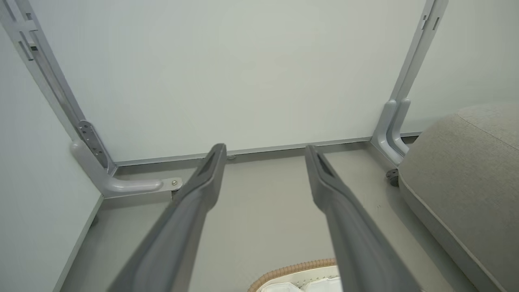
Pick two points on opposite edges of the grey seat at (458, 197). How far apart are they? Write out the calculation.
Real span ≈ 35.5 cm
Opposite edges: (458, 111), (458, 266)
Apparent span = 266 - 111 = 155 px
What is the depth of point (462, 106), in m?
0.777
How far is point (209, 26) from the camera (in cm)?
45.7
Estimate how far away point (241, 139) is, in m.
0.666
